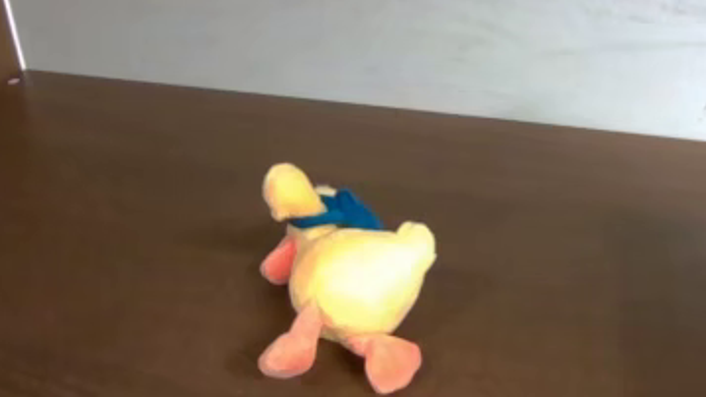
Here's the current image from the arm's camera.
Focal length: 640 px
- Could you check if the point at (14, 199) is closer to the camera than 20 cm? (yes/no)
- No
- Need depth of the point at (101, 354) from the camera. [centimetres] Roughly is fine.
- 35 cm
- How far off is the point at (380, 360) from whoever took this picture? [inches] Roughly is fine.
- 12 in
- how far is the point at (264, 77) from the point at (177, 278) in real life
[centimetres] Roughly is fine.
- 30 cm
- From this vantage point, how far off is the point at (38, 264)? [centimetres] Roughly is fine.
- 42 cm
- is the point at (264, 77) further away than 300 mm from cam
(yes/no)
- Yes
